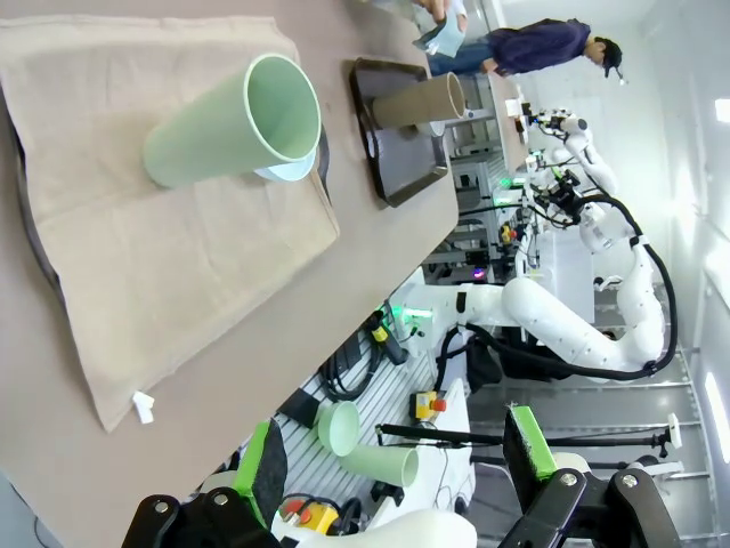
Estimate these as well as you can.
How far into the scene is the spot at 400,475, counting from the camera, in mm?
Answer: 794 millimeters.
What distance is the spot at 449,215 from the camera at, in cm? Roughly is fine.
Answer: 112 centimeters.
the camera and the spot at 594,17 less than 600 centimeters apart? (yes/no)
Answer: Yes.
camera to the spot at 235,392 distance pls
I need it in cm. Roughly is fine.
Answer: 45 centimeters.
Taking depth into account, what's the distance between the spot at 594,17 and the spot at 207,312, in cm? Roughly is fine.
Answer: 454 centimeters.
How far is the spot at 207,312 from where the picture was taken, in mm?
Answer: 403 millimeters.
